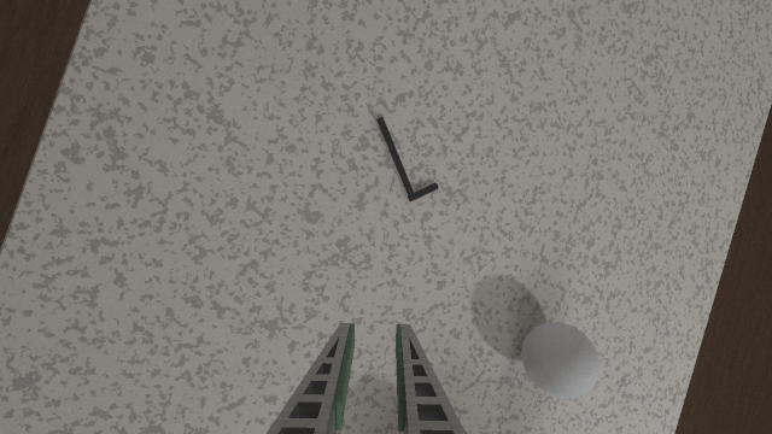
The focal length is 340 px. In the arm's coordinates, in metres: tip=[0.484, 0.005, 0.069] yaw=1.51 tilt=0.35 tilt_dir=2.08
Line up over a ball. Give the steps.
Ball: pixel (560, 359)
Spot straight below the gripper: (328, 263)
Gap right in the picture ≈ 0.166 m
Gap up in the picture ≈ -0.070 m
Picture right, in the arm's axes = (cos(yaw), sin(yaw)) = (cos(1.51), sin(1.51)) = (0.061, 0.998)
Picture up, in the arm's axes = (-sin(yaw), cos(yaw)) = (-0.998, 0.061)
Move = gap right × picture right + gap up × picture up = 0.166 × (0.061, 0.998) + (-0.070) × (-0.998, 0.061) = (0.080, 0.161) m
Target = tip + move = (0.484, 0.005) + (0.080, 0.161) = (0.564, 0.166) m
Distance to move = √(0.080² + 0.161²) = 0.180 m
Lined up before the move (within 0.02 m)? 0.180 ≥ 0.02, so no
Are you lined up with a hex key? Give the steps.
Hex key: pixel (401, 166)
Spot straight below the gripper: (328, 263)
Gap right in the picture ≈ 0.053 m
Gap up in the picture ≈ 0.071 m
Picture right, in the arm's axes = (cos(yaw), sin(yaw)) = (cos(1.51), sin(1.51)) = (0.061, 0.998)
Picture up, in the arm's axes = (-sin(yaw), cos(yaw)) = (-0.998, 0.061)
Move = gap right × picture right + gap up × picture up = 0.053 × (0.061, 0.998) + 0.071 × (-0.998, 0.061) = (-0.068, 0.057) m
Target = tip + move = (0.484, 0.005) + (-0.068, 0.057) = (0.416, 0.062) m
Distance to move = √((-0.068)² + 0.057²) = 0.089 m
Lined up (within 0.02 m)? 0.089 ≥ 0.02, so no
